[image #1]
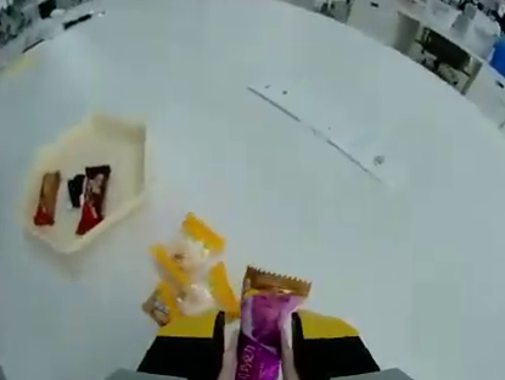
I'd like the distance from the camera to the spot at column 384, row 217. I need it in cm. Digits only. 30.3
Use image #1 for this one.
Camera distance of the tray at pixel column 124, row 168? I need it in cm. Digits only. 31.2
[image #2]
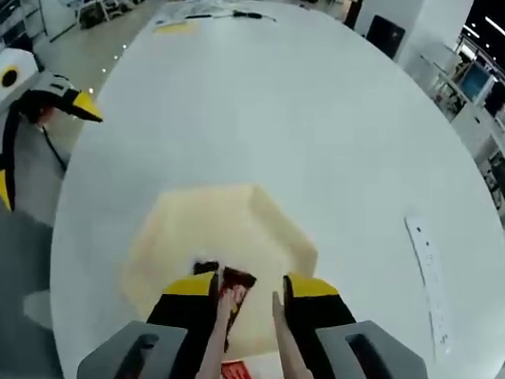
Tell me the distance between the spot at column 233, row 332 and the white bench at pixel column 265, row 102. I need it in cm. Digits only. 39.0
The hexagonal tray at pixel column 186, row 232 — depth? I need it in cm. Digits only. 24.6
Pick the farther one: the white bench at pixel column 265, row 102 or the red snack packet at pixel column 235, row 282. white bench
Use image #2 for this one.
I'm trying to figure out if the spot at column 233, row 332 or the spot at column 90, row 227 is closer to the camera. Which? spot at column 233, row 332
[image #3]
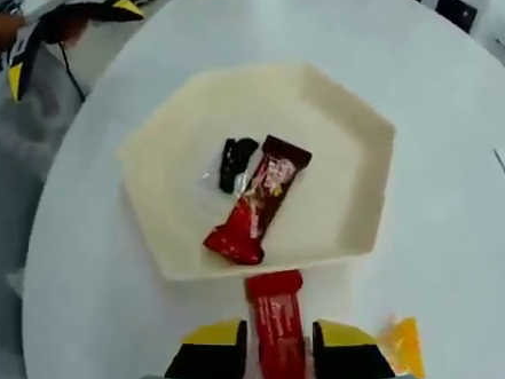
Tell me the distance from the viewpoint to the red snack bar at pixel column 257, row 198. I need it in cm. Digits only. 15.9
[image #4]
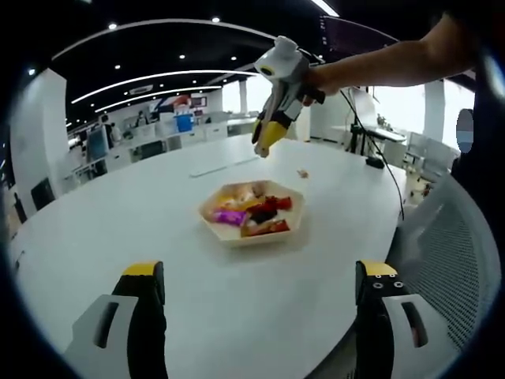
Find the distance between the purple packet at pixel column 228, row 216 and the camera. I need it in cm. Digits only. 30.7
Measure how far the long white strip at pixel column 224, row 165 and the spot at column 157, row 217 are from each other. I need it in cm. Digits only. 35.1
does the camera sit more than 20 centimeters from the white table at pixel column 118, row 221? yes
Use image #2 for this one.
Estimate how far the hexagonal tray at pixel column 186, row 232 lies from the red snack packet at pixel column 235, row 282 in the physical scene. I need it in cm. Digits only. 8.5
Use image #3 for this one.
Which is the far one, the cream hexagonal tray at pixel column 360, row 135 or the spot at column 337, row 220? cream hexagonal tray at pixel column 360, row 135
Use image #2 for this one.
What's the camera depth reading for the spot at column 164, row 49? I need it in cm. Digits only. 50.0
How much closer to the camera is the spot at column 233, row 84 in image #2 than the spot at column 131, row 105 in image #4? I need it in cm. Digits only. 411.9
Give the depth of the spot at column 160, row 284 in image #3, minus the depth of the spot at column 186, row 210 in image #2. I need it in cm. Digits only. -9.9
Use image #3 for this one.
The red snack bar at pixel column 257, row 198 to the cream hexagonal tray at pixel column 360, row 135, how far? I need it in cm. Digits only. 10.8
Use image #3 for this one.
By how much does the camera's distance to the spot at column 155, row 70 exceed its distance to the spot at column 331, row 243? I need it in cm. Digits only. 16.4
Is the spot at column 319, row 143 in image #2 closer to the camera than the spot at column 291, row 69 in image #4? no
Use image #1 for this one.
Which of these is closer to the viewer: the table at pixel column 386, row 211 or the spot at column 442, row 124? table at pixel column 386, row 211
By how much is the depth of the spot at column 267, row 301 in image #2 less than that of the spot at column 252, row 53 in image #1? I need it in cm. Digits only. 31.2
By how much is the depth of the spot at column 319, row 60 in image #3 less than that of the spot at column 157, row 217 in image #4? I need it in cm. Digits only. 4.6
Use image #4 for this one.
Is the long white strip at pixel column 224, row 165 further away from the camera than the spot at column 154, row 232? yes
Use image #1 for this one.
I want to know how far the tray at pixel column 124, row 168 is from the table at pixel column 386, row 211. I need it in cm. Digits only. 35.0
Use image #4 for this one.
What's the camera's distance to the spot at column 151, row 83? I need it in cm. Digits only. 408.0
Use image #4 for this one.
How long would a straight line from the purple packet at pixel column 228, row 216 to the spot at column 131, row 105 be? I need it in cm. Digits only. 737.0
